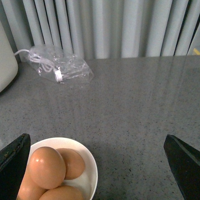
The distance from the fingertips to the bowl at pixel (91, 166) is 13.8 centimeters.
